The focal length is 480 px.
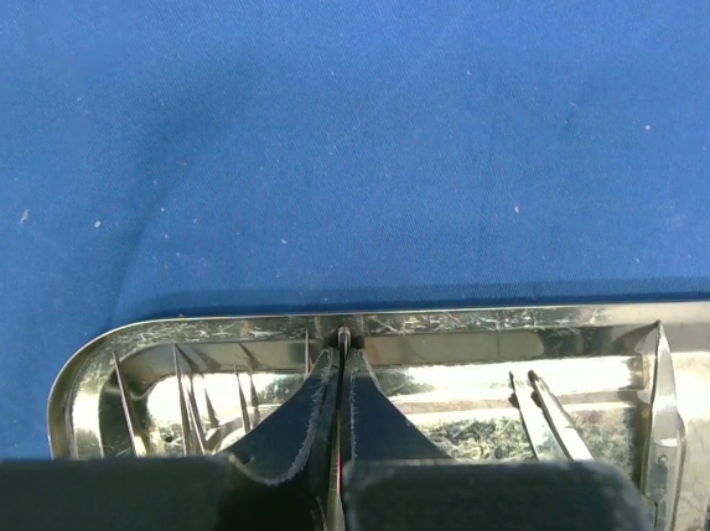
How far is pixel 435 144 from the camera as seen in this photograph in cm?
13.6

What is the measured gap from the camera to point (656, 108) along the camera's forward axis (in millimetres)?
136

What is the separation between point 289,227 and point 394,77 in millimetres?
50

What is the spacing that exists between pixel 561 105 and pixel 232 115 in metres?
0.092

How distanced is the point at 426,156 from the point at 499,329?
0.057 meters

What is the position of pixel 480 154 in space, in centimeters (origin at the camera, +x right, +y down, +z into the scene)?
(3.6, -3.2, 13.7)

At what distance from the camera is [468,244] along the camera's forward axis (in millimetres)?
143

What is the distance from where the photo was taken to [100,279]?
14.0 centimetres

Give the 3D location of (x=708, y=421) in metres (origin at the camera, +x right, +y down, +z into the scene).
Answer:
(0.123, 0.054, 0.160)

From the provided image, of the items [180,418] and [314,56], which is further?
[180,418]

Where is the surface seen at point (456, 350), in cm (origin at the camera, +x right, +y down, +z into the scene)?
(3.2, 2.7, 15.0)

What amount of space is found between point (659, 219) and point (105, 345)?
0.555ft

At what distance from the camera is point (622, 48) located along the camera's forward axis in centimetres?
13.3

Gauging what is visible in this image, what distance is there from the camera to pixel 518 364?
15.3 cm

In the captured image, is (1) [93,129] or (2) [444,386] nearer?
(1) [93,129]

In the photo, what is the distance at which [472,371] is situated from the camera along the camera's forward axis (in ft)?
0.500

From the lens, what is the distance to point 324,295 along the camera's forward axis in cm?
14.4

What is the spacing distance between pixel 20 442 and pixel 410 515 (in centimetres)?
16.4

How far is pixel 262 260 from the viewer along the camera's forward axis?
0.463ft

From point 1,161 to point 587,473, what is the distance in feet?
0.507
